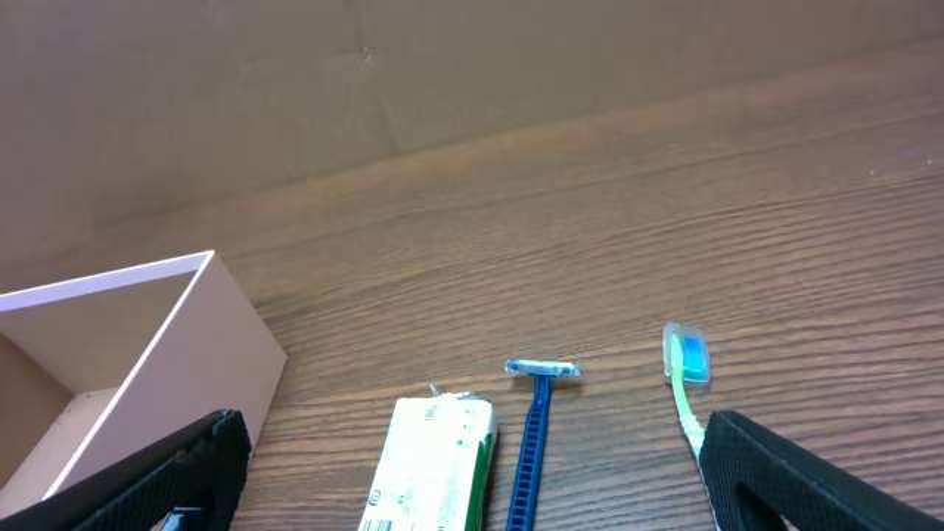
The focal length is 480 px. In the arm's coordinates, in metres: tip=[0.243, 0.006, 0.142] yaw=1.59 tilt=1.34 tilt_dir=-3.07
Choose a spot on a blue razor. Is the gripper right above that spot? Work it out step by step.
Blue razor: at (534, 428)
Where the gripper would land: below the image
Gap right in the image ≈ 0.004 m
Gap up in the image ≈ 0.096 m
Image right, in the arm's axes = (cos(yaw), sin(yaw)) = (cos(1.59), sin(1.59)) = (-0.019, 1.000)
Image up, in the arm's axes = (-sin(yaw), cos(yaw)) = (-1.000, -0.019)
Move = gap right × image right + gap up × image up = 0.004 × (-0.019, 1.000) + 0.096 × (-1.000, -0.019) = (-0.096, 0.002) m
New position = tip + move = (0.243, 0.006) + (-0.096, 0.002) = (0.147, 0.008) m
Length of the move = √((-0.096)² + 0.002²) = 0.096 m
Lined up (within 0.02 m)? 0.096 ≥ 0.02, so no
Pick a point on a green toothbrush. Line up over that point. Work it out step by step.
Green toothbrush: at (683, 375)
Where the gripper would land: below the image
Gap right in the image ≈ 0.090 m
Gap up in the image ≈ 0.118 m
Image right, in the arm's axes = (cos(yaw), sin(yaw)) = (cos(1.59), sin(1.59)) = (-0.019, 1.000)
Image up, in the arm's axes = (-sin(yaw), cos(yaw)) = (-1.000, -0.019)
Move = gap right × image right + gap up × image up = 0.090 × (-0.019, 1.000) + 0.118 × (-1.000, -0.019) = (-0.120, 0.088) m
New position = tip + move = (0.243, 0.006) + (-0.120, 0.088) = (0.123, 0.094) m
Length of the move = √((-0.120)² + 0.088²) = 0.149 m
Already lined up (within 0.02 m)? 0.149 ≥ 0.02, so no
